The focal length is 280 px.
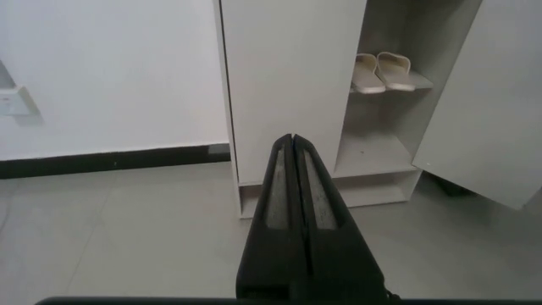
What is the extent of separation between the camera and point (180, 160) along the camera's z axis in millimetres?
844

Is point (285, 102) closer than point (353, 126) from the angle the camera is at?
Yes

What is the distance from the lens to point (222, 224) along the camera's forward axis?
695 millimetres

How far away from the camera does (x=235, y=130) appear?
1.682 ft

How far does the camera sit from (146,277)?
593mm

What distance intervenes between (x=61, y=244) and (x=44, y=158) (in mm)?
280

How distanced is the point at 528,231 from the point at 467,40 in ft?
1.78

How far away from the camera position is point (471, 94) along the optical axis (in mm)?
524

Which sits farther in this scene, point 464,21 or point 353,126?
point 353,126

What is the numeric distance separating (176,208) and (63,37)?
0.47 metres

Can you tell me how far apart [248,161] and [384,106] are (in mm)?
486

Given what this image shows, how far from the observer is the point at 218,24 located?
39.3cm

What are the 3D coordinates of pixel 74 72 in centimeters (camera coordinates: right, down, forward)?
(-46.9, -19.7, 65.4)

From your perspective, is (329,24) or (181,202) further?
(181,202)

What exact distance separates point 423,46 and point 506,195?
14.32 inches

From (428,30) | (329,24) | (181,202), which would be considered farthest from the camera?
(181,202)

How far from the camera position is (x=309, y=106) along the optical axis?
1.681ft

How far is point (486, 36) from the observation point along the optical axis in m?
0.47

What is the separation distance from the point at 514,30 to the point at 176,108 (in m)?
0.72

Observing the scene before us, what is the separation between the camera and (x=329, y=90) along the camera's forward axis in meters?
0.50

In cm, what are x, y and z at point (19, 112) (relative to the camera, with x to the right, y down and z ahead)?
(-61.7, -10.6, 67.4)

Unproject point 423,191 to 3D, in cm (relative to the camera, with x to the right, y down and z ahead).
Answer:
(43.2, 10.4, 78.3)

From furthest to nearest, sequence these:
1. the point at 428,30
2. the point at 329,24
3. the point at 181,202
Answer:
the point at 181,202 > the point at 428,30 > the point at 329,24
